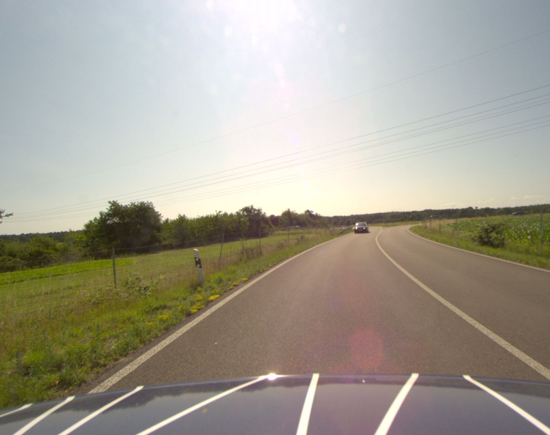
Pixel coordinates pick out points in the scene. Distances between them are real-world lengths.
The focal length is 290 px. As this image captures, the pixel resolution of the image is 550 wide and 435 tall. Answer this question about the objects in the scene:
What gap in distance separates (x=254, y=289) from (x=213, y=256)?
77.8ft

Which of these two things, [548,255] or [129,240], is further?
[129,240]

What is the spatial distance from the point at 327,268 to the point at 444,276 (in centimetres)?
396

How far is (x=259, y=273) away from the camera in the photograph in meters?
9.81

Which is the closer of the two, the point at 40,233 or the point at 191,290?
the point at 191,290

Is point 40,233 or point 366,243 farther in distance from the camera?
point 40,233

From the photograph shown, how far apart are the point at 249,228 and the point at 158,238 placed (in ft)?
87.8

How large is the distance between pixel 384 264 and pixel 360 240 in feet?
44.8

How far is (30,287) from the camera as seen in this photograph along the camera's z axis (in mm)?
18762

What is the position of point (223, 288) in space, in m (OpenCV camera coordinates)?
(-1.27, 1.83, 7.84)

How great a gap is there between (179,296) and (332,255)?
29.1ft

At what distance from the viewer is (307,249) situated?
17.8 metres

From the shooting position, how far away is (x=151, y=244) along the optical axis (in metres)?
42.1

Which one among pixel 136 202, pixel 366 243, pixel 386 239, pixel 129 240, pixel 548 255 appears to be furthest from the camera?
pixel 136 202

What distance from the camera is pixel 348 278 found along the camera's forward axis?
8.48 meters

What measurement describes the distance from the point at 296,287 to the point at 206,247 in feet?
131

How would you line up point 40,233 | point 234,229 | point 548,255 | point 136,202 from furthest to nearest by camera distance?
point 234,229
point 136,202
point 40,233
point 548,255

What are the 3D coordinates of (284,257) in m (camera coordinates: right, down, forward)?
(0.55, 1.89, 13.87)

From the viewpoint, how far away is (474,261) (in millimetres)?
10677

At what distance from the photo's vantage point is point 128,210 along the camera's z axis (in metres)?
41.7

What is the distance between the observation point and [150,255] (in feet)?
121

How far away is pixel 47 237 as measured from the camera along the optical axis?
34810mm

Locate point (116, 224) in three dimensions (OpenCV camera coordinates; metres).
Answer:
(-19.91, 1.01, 41.04)
